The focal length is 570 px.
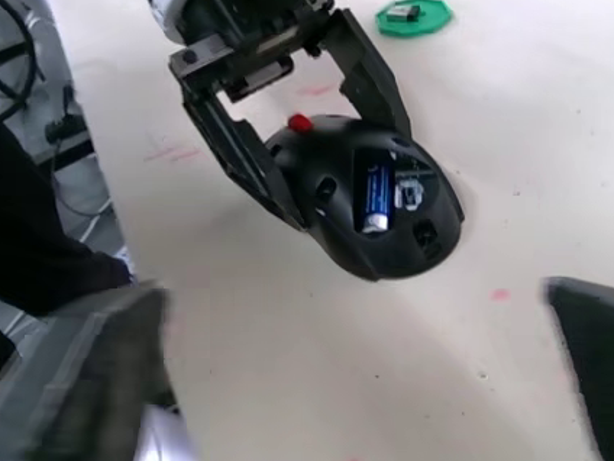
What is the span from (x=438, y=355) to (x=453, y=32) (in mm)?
230

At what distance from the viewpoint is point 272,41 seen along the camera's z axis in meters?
0.246

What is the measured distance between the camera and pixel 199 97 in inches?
9.26

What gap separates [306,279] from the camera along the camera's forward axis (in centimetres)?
23.3

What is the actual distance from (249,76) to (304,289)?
0.108 m

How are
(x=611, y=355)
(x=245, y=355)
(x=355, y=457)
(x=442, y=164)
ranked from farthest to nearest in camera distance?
(x=442, y=164), (x=245, y=355), (x=355, y=457), (x=611, y=355)

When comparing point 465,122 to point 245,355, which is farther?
point 465,122

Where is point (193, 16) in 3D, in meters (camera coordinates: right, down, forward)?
(-0.049, -0.091, 0.244)

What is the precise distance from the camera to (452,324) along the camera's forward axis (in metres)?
0.205

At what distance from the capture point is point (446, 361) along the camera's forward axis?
0.636 feet

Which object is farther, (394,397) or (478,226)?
(478,226)

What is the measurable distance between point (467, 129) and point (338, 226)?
9.8 centimetres

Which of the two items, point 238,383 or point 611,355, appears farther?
point 238,383

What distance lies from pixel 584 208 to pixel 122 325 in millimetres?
209

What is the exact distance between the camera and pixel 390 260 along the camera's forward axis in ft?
0.723

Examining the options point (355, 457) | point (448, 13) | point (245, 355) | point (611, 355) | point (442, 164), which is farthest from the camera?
point (448, 13)

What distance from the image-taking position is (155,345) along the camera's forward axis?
3.76 inches

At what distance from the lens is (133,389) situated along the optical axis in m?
0.081

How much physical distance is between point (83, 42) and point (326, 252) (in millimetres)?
319

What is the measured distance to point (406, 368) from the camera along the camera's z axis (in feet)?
0.639

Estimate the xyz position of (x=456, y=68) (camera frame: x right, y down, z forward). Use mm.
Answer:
(84, -90, 321)

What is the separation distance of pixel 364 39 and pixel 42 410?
23.4 centimetres

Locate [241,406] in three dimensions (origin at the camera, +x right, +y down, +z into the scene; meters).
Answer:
(-0.023, 0.062, 0.195)
